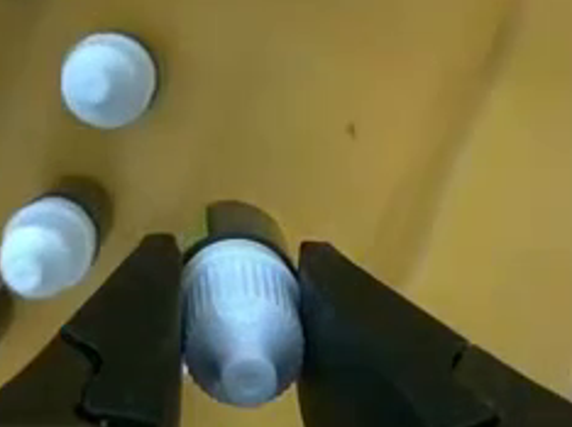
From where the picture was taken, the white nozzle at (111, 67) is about 14.1 centimetres away.
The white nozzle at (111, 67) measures 1.8 centimetres across.
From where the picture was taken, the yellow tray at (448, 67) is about 17.8 centimetres away.
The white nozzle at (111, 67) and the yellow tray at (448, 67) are 8.2 centimetres apart.
